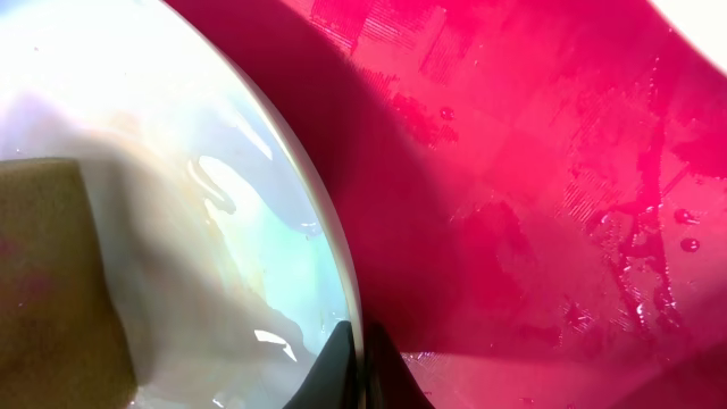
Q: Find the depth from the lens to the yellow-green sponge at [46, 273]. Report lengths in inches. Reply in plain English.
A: It's 4.0 in away.
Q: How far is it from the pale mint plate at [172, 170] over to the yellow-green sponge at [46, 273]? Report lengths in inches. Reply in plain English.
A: The distance is about 1.8 in.
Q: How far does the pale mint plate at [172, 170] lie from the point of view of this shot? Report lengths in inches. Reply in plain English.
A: That's 4.1 in.
